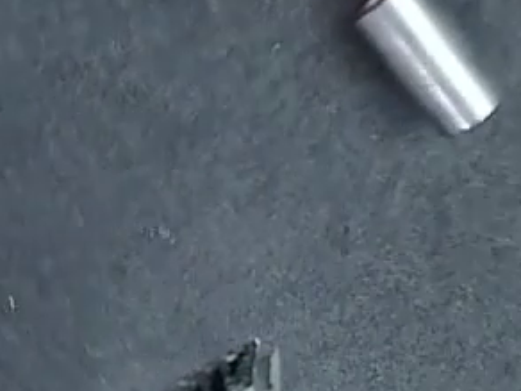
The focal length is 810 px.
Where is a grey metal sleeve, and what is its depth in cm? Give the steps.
Position in the image: (429, 58)
Edge pixels: (398, 79), (456, 38)
Span in the image = √((456 - 398)² + (79 - 38)²) = 71 px
Physical span ≈ 1.7 cm
Distance = focal length · physical span / span in the image = 810 · 1.7 / 71 = 19.4 cm
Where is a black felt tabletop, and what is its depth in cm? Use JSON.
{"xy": [11, 95], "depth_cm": 20.1}
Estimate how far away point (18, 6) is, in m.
0.192
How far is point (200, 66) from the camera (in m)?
0.199
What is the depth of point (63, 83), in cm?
20.0
